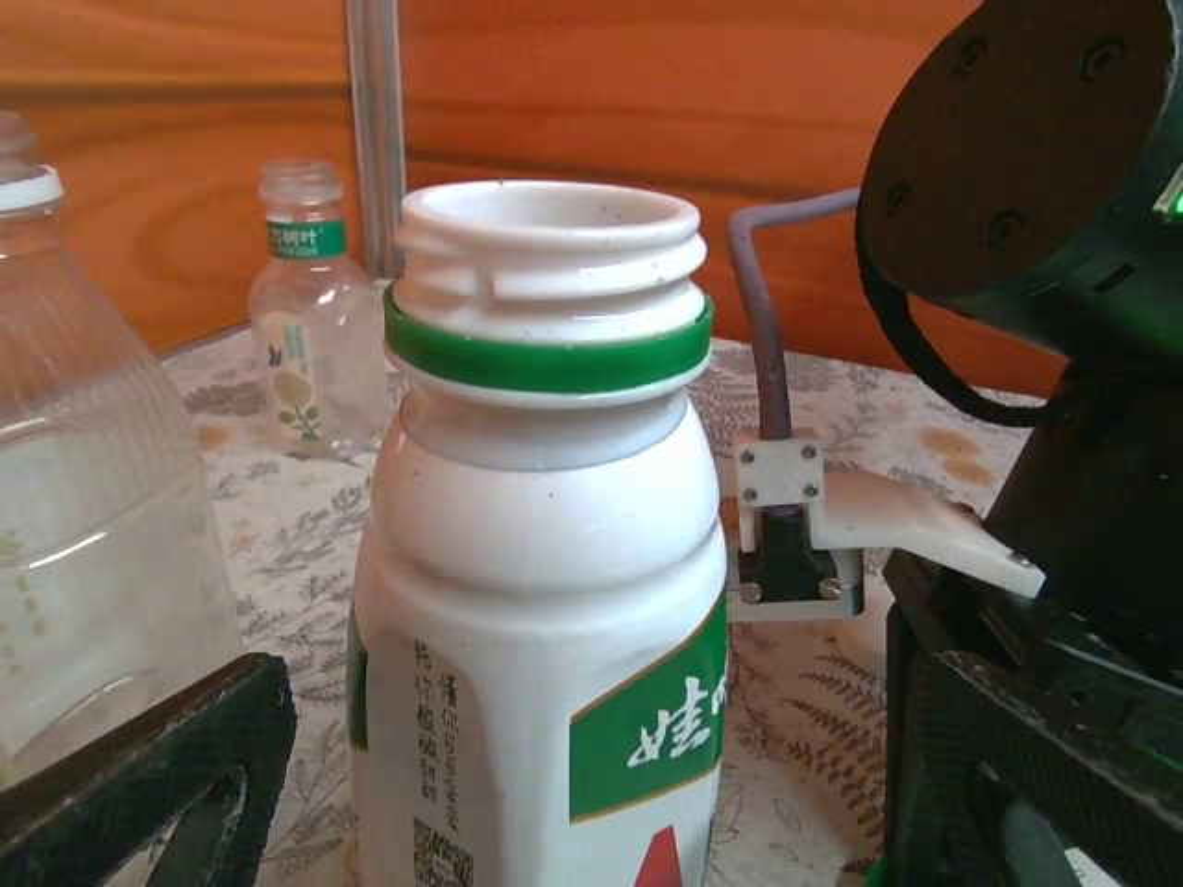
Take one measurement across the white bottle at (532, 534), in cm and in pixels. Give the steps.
Real size ~ 4.8 cm
Edge pixels: (365, 534), (721, 534)
Size in pixels = 721 - 365 = 356 px
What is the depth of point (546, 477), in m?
0.081
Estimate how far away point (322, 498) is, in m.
0.386
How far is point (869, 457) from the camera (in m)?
0.462
